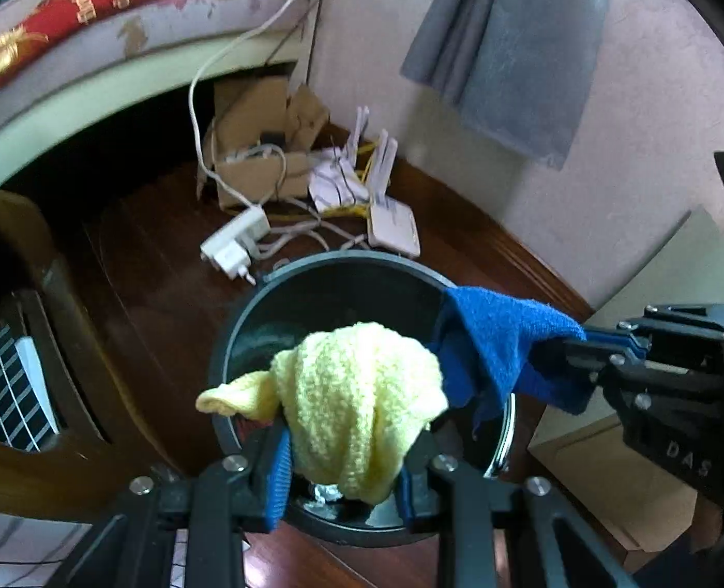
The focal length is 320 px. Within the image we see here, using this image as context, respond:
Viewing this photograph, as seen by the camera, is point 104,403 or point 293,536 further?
point 293,536

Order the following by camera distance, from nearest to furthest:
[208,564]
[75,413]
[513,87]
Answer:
[208,564] → [75,413] → [513,87]

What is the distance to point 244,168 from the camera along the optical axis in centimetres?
57.2

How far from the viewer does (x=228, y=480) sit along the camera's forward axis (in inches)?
2.51

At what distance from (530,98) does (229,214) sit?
60.3 centimetres

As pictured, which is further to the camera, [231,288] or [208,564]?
[231,288]

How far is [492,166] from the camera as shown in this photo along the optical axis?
61.2 centimetres

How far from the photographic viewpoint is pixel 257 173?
592 millimetres

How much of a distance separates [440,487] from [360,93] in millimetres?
848

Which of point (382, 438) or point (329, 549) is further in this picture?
point (329, 549)

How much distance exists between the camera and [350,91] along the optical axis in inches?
27.97

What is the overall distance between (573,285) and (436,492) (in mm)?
733

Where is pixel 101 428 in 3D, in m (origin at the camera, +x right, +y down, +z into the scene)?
(-0.317, 0.157, 0.262)

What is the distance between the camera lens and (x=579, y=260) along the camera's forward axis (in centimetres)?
58.1

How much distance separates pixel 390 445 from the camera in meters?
0.077

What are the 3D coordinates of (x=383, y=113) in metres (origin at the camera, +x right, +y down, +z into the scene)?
(0.060, -0.453, 0.700)

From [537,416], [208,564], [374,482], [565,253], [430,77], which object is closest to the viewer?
[208,564]

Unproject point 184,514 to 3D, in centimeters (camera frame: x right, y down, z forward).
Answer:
(-4.3, 5.3, 5.4)

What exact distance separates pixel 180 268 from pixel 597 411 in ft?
2.432

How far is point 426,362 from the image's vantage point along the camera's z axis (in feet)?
0.319

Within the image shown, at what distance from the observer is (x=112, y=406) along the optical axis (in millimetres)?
280

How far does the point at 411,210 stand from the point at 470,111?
35.4 centimetres

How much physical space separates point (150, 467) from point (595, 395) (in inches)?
24.43
